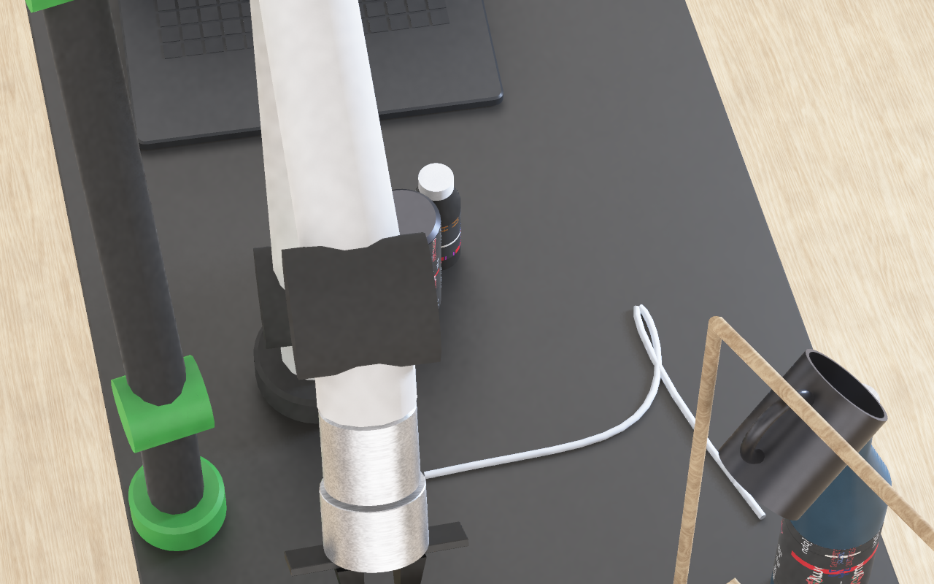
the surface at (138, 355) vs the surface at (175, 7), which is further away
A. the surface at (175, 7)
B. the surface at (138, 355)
A.

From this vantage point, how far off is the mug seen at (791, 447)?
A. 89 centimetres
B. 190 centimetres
B.

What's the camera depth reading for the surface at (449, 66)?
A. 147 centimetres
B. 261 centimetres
B.

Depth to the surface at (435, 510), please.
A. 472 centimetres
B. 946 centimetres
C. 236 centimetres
C.

